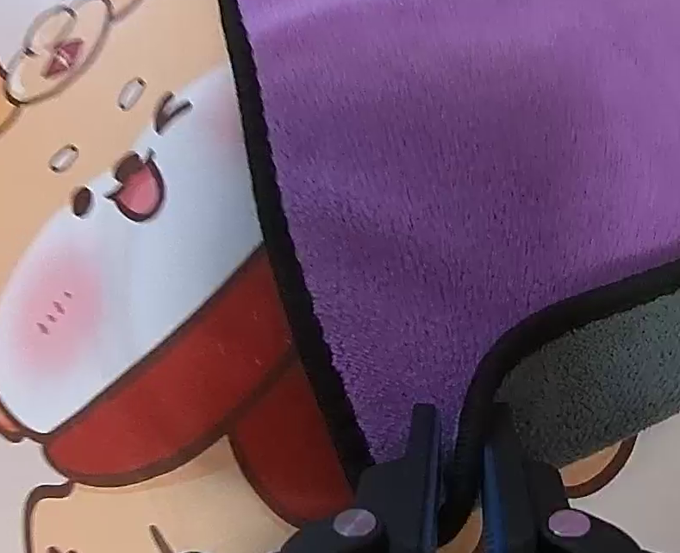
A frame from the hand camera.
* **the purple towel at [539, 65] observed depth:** 15.8 cm
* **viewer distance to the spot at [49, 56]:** 17.5 cm
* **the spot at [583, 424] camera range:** 12.2 cm
